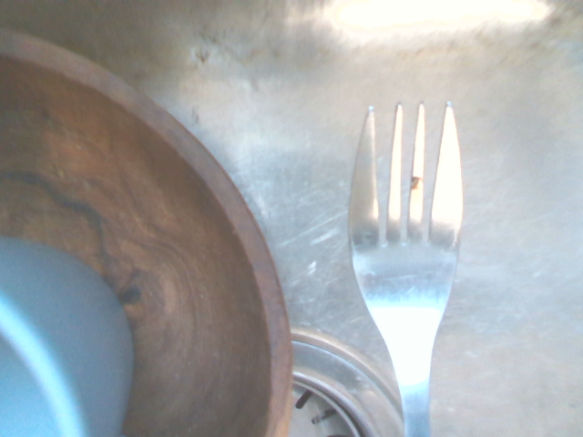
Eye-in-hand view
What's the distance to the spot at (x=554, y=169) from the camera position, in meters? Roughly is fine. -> I'd say 0.23 m.
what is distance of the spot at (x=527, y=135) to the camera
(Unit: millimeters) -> It's about 234 mm away.
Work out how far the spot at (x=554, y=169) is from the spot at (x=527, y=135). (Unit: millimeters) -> Just about 18 mm.
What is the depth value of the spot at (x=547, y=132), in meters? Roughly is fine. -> Its depth is about 0.23 m.
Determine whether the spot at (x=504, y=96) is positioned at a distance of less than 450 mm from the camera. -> yes
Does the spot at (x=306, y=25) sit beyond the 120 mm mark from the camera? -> yes
